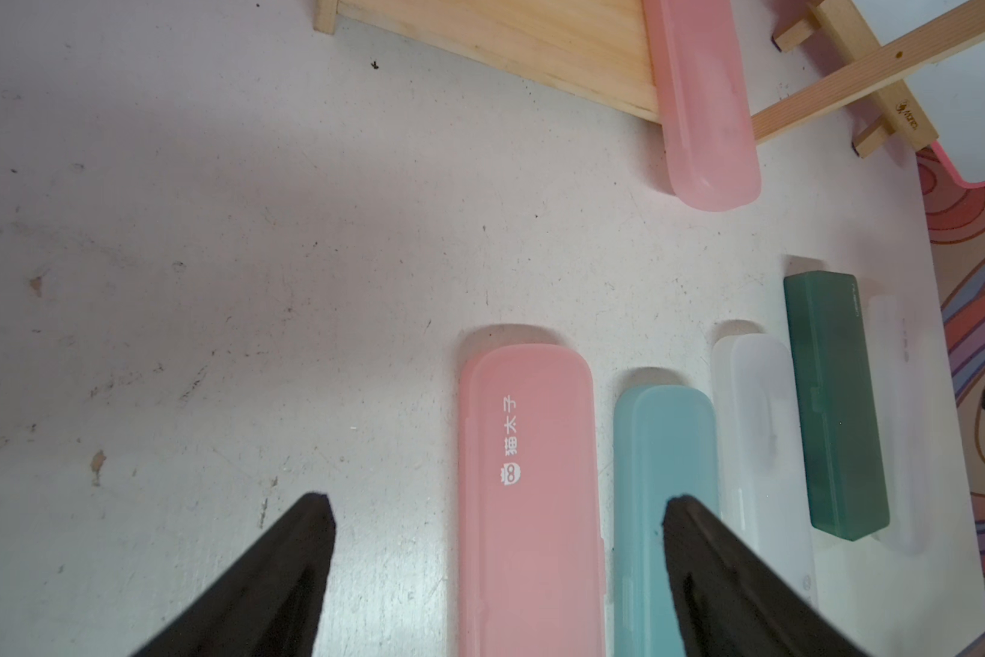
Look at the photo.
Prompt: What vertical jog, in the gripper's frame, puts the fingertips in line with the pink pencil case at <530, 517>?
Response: 0.092 m down

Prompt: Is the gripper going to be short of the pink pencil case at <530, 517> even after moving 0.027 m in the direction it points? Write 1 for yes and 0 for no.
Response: 1

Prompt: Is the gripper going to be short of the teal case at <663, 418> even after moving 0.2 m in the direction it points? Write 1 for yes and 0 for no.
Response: 0

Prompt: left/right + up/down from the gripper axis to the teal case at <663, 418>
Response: 0.097 m right, then 0.087 m down

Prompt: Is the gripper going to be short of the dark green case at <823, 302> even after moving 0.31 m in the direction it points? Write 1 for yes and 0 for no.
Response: 0

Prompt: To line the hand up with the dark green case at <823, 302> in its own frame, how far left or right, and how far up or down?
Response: 0.267 m right, then 0.072 m down

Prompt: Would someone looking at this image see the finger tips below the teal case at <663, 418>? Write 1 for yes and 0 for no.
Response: 1

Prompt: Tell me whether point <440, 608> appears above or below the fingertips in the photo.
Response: below

